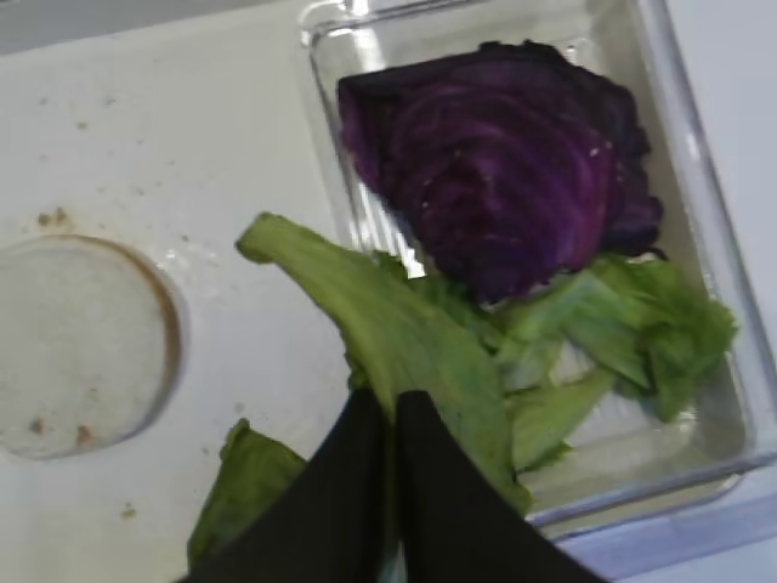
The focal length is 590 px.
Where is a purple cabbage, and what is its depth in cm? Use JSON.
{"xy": [505, 151], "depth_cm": 22.2}
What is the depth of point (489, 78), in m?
0.239
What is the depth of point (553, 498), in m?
0.259
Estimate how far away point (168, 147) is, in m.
0.259
